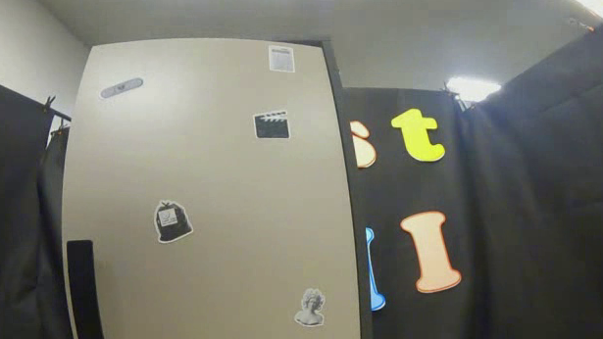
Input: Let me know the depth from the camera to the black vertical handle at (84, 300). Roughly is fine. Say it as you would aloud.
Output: twenty-three centimetres
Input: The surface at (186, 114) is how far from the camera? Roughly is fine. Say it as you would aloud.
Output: thirty-six centimetres
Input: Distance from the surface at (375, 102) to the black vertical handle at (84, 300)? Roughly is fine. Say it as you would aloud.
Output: one hundred twenty-nine centimetres
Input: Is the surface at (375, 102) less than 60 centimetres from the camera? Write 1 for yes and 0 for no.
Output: 0
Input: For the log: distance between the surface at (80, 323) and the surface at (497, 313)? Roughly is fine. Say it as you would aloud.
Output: one hundred seven centimetres
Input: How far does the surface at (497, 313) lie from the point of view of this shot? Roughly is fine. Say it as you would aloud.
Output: seventy-six centimetres
